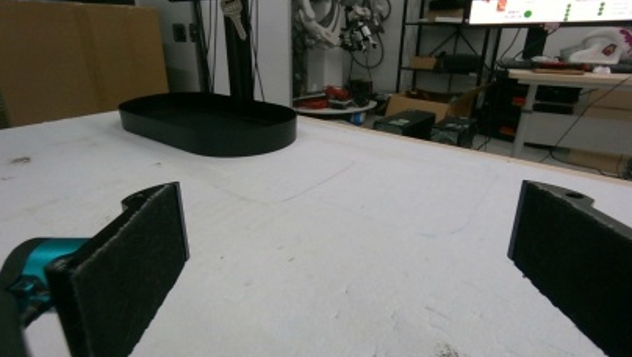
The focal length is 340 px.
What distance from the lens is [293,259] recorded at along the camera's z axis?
21.5cm

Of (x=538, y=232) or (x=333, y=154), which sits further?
(x=333, y=154)

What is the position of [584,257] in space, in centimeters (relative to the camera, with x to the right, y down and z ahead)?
(5.7, 1.7, 7.2)

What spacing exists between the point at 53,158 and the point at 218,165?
190 millimetres

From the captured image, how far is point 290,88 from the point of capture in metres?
2.585

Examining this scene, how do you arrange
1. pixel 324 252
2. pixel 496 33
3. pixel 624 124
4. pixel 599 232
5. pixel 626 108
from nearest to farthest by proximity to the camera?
pixel 599 232 < pixel 324 252 < pixel 624 124 < pixel 626 108 < pixel 496 33

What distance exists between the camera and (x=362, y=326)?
0.166 meters

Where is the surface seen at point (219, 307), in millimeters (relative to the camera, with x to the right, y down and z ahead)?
(-51, 68, 177)

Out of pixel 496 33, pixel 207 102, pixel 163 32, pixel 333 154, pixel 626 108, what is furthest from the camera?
pixel 496 33

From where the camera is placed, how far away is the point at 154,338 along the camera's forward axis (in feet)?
0.518

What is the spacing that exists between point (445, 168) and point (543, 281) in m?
0.285

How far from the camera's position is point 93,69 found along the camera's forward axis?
1696mm

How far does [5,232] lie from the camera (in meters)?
0.239

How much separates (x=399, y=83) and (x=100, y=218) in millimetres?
3334

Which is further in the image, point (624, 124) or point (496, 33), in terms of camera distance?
point (496, 33)

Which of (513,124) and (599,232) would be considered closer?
(599,232)

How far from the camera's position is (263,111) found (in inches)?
20.16

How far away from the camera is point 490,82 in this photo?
2.591 metres

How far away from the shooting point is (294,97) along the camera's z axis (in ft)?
10.095

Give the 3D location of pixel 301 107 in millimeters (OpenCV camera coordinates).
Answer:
(-133, -626, 2999)

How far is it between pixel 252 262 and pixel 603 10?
5.347 feet

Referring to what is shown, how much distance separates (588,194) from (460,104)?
2317mm

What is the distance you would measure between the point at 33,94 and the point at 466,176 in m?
2.011
